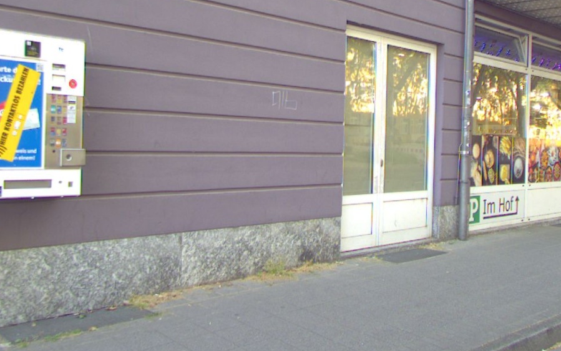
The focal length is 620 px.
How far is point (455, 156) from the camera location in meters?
8.13

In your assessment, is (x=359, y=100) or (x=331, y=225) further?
(x=359, y=100)

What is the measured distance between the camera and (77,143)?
4164mm

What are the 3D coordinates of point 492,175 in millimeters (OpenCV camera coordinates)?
(3074, -15, 9014)

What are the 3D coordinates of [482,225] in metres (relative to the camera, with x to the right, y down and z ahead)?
(2.86, 0.67, 8.87)

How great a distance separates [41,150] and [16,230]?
1.92 feet

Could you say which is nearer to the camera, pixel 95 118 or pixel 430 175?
pixel 95 118

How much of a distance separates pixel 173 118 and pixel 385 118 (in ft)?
9.90

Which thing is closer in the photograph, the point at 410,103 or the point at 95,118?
the point at 95,118

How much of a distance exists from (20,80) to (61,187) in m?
0.72

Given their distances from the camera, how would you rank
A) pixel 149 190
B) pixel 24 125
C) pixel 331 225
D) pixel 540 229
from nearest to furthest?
pixel 24 125, pixel 149 190, pixel 331 225, pixel 540 229

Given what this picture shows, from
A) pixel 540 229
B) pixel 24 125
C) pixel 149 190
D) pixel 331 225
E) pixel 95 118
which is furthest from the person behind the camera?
pixel 540 229

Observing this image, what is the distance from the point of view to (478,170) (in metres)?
8.82

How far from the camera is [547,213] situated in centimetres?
1043

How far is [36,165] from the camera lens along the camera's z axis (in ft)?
13.2

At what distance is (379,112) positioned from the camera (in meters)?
7.14

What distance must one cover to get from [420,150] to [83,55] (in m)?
4.82

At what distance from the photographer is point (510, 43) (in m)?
11.0

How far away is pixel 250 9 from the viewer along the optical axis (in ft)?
18.3

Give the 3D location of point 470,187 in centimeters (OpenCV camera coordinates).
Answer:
(249, 15, 817)

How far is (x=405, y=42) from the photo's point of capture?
7.42 meters

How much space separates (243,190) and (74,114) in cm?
186

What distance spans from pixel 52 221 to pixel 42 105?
0.84 metres
